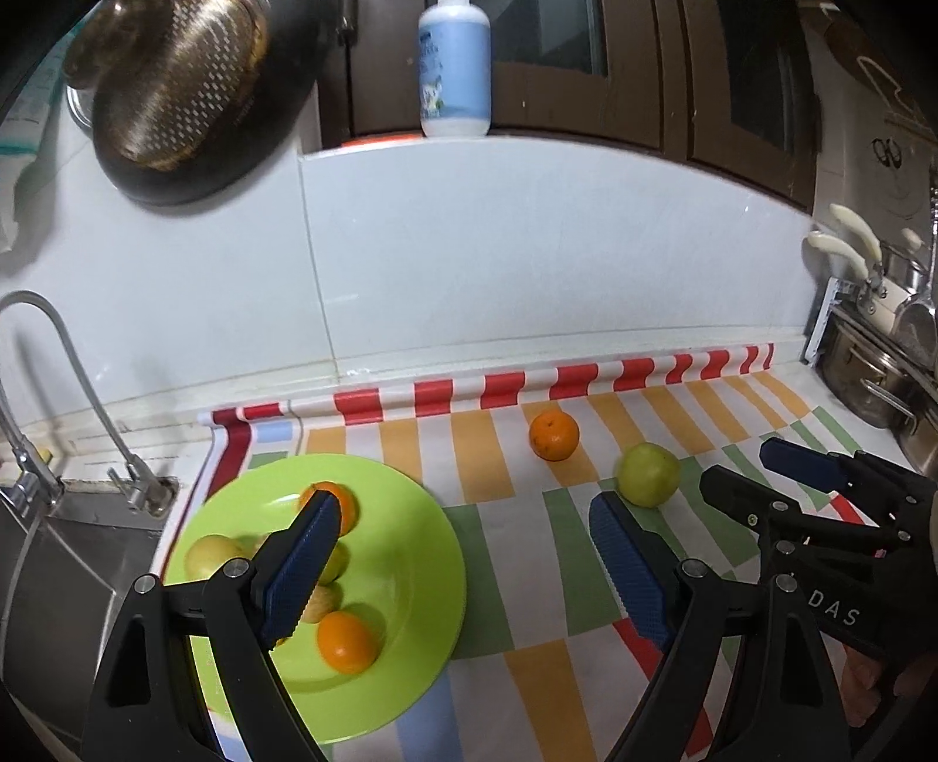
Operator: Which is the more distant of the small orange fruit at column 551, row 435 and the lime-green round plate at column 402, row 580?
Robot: small orange fruit
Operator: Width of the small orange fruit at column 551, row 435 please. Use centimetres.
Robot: 4.1
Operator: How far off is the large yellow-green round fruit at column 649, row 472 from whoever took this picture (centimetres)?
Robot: 22.8
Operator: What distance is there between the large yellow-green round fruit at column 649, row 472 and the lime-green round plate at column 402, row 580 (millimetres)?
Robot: 183
